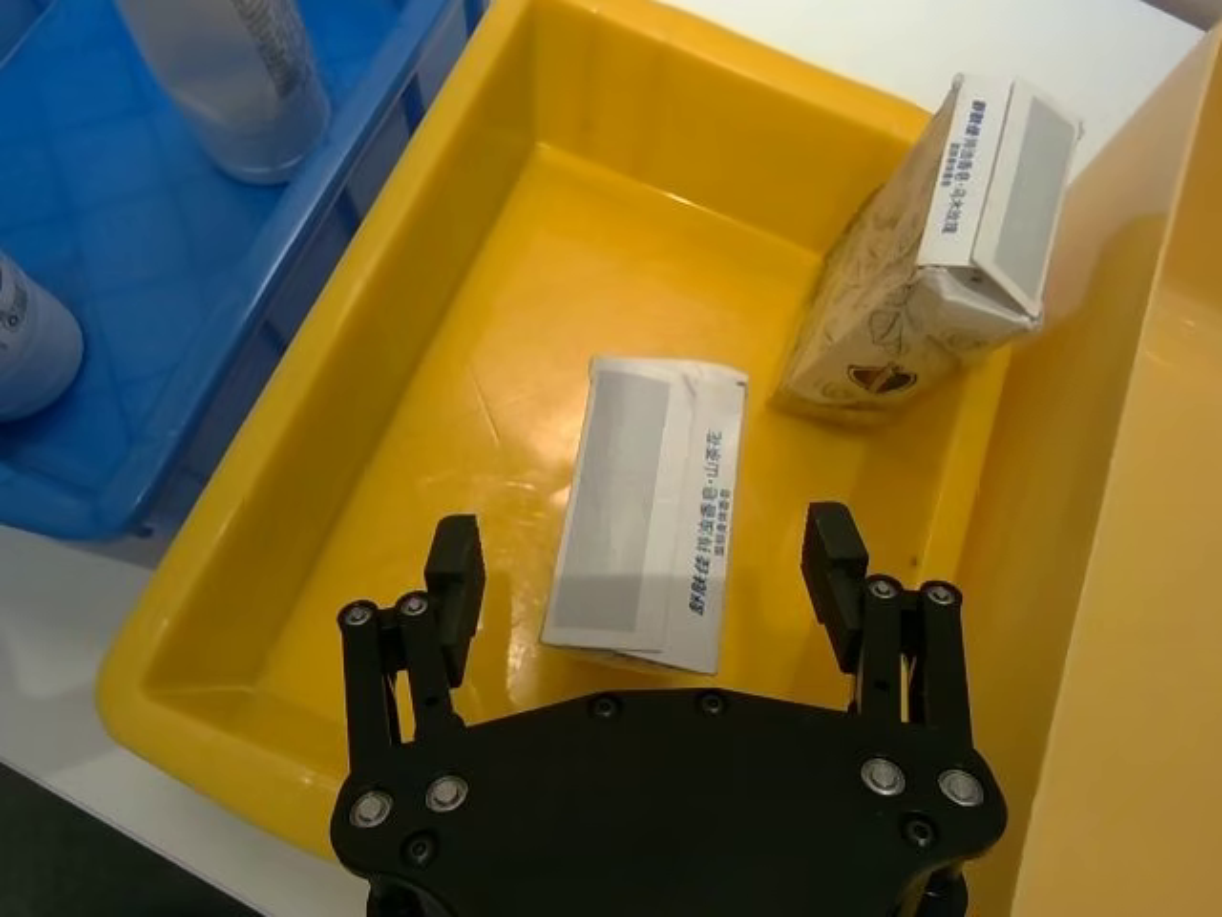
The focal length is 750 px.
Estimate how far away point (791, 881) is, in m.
0.096
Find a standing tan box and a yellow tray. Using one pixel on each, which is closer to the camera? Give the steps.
Standing tan box: pixel (883, 306), depth ≈ 19.1 cm
Yellow tray: pixel (327, 480), depth ≈ 21.7 cm
Compare the depths: 19.1 < 21.7
Closer: standing tan box
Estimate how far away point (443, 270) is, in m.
0.242
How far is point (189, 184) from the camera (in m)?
0.265
